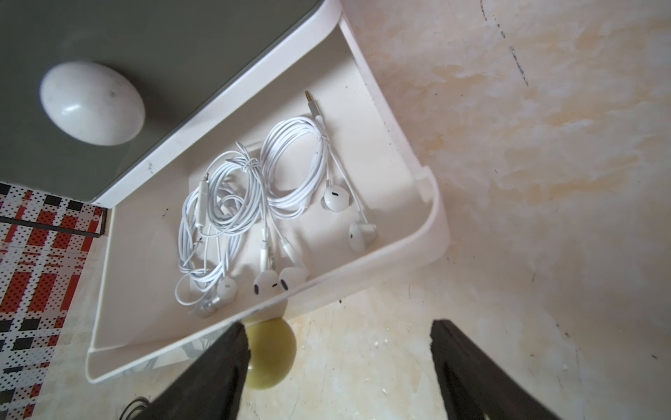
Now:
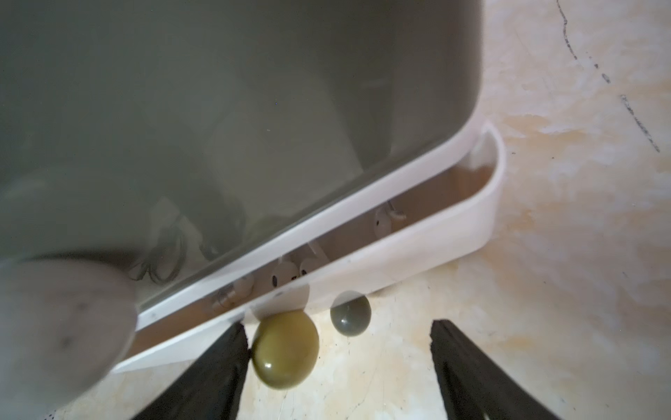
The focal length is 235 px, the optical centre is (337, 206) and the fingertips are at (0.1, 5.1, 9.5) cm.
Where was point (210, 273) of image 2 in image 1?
[190, 119]
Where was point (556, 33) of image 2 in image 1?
[475, 1]
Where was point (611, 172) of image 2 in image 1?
[497, 102]
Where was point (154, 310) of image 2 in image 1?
[150, 158]
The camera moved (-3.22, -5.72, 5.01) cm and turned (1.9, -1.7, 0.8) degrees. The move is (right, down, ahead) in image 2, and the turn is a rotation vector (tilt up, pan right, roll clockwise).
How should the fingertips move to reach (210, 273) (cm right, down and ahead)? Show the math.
Match in image 1: (190, 119)
Lens distortion: small, but non-square pixels can throw off triangulation
Estimated depth ≈ 7.7 cm
Right of the camera ≈ -4.1 cm
Down from the camera ≈ 2.0 cm
Offset = (right, down, depth) - fingertips = (-4.1, 2.0, 7.7) - (0.1, 5.1, 9.5) = (-4.2, -3.1, -1.8) cm
Would the fingertips close on that exact spot? no
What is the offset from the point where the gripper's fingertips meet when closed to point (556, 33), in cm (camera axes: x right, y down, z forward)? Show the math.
Match in image 1: (475, 1)
Lens distortion: small
Corrected for the turn = (475, 1) rotated by (-1.9, 1.7, -0.8) degrees = (478, 9)
Disparity in x = 478 - 556 = -78 px
Pixels from centre = 478 - 337 = 141 px
Depth = (focal length × move right - pixels from centre × move ahead) / disparity = (235 × (-3.22) - 141 × 5.01) / (-78) = (-756.7 - 706.41) / (-78) = -1463.11 / (-78) = 18.8 cm
Right of the camera ≈ 17.6 cm
Down from the camera ≈ -13.0 cm
Offset = (right, down, depth) - fingertips = (17.6, -13.0, 18.8) - (0.1, 5.1, 9.5) = (17.5, -18.1, 9.3) cm
Would the fingertips close on that exact spot? no
